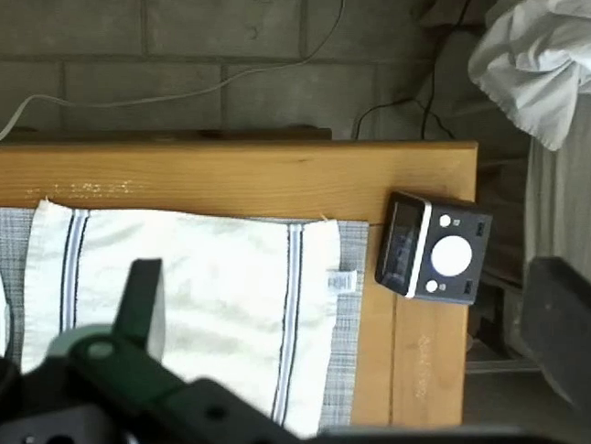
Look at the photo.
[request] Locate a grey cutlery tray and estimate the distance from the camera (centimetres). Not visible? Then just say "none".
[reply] none
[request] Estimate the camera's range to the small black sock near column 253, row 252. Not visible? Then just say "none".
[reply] none
